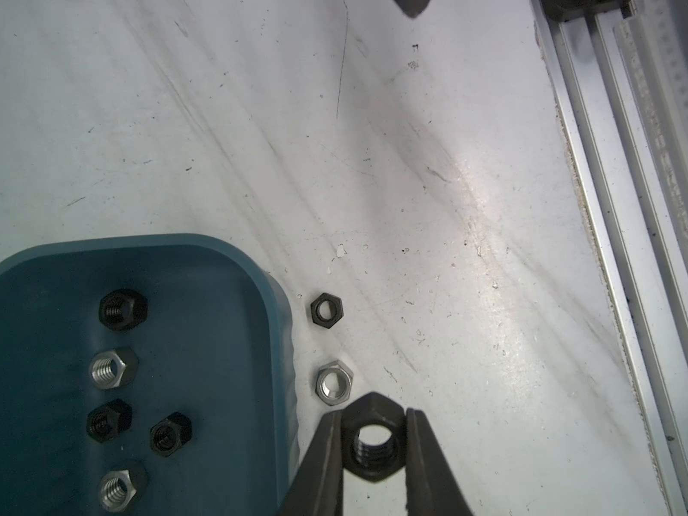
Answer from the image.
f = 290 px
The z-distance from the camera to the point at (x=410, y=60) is 21.5 cm.
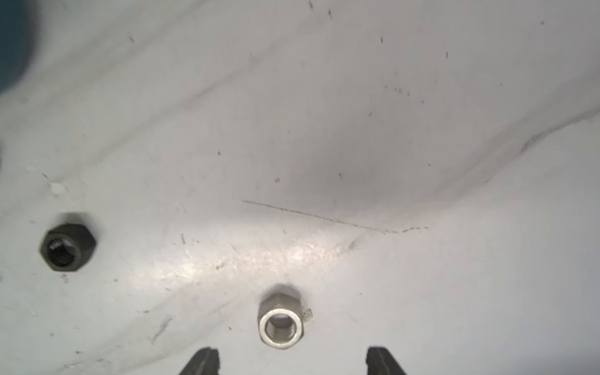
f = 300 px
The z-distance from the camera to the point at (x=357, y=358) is 17.8 cm.
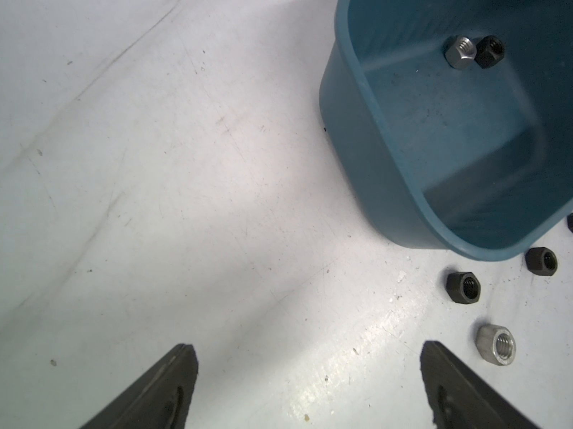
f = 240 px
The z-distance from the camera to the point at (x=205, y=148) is 15.3 cm.
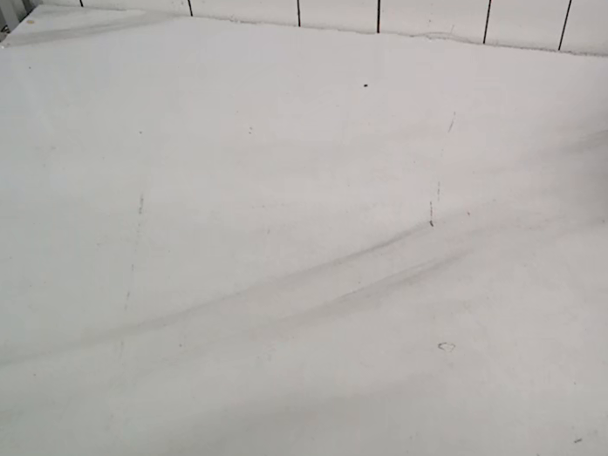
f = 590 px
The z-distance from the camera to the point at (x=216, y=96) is 34.5 cm.
